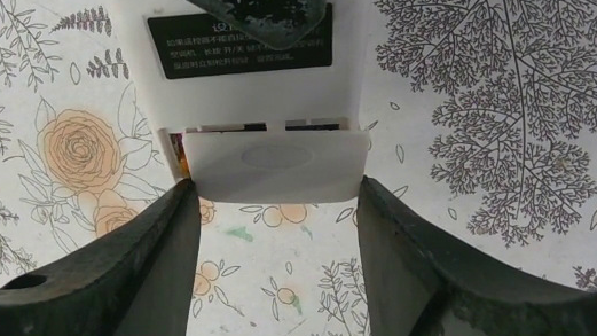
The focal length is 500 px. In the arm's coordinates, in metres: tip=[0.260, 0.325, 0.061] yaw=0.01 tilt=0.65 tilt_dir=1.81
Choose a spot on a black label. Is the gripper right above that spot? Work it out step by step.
Black label: pixel (203, 48)
Spot straight below the gripper: (278, 189)
Gap right in the image ≈ -0.009 m
Gap up in the image ≈ 0.045 m
Image right, in the arm's axes = (cos(yaw), sin(yaw)) = (cos(0.01), sin(0.01)) = (1.000, 0.010)
Image up, in the arm's axes = (-sin(yaw), cos(yaw)) = (-0.010, 1.000)
Move = gap right × image right + gap up × image up = -0.009 × (1.000, 0.010) + 0.045 × (-0.010, 1.000) = (-0.009, 0.045) m
New position = tip + move = (0.260, 0.325) + (-0.009, 0.045) = (0.251, 0.370) m
Distance to move = √((-0.009)² + 0.045²) = 0.046 m
Lined up (within 0.02 m)? 0.046 ≥ 0.02, so no
